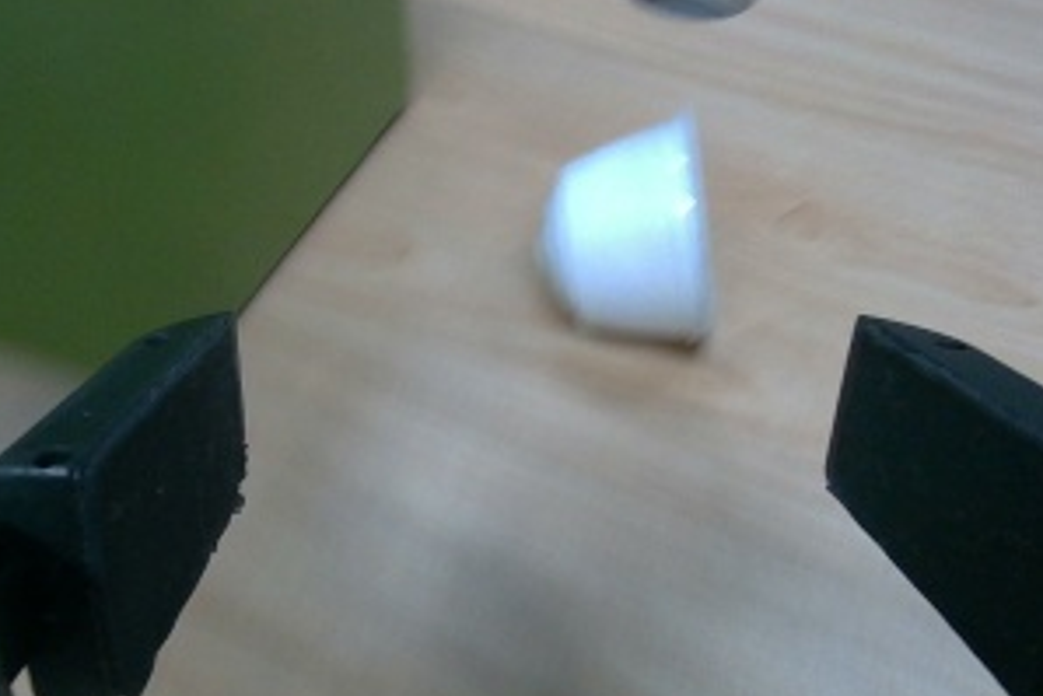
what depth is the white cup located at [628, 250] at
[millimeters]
Maybe 162 millimeters.
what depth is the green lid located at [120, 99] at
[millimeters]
Maybe 124 millimeters.
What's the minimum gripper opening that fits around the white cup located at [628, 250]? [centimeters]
About 3.7 centimeters across.
